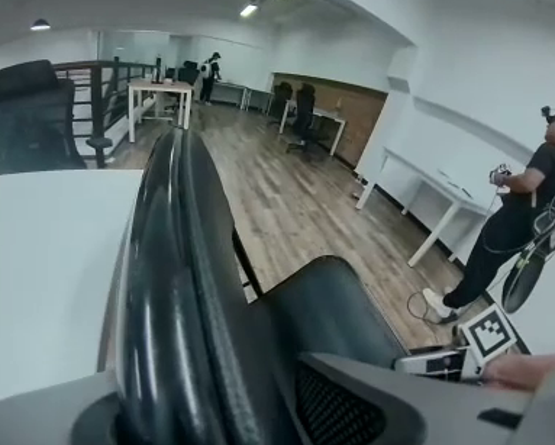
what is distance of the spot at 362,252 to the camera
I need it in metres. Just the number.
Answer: 1.83
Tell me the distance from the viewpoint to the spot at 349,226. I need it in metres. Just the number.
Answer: 2.14
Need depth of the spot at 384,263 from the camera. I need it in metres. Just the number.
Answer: 1.81
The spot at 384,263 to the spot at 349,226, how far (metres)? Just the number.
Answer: 0.50
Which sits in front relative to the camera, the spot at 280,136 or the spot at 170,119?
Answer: spot at 170,119
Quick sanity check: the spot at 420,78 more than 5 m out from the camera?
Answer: Nope.
